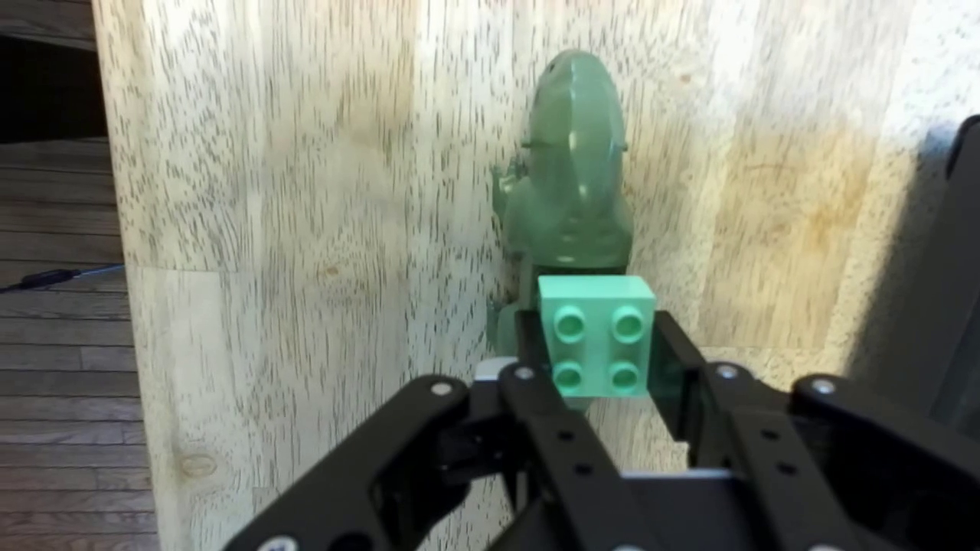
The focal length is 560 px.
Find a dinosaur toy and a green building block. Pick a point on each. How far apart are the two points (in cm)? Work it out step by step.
Dinosaur toy: pixel (578, 168), depth ~ 16.9 cm
Green building block: pixel (596, 337), depth ~ 15.9 cm
Gap in the image plane ~ 5.0 cm
Depth gap = 16.9 - 15.9 = 1.0 cm
Distance = sqrt(gap in the image plane**2 + depth gap**2) = sqrt(5.0**2 + 1.0**2) = 5.1 cm
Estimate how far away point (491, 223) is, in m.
0.225
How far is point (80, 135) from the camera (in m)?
0.662
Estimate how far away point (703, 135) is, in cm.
22.3
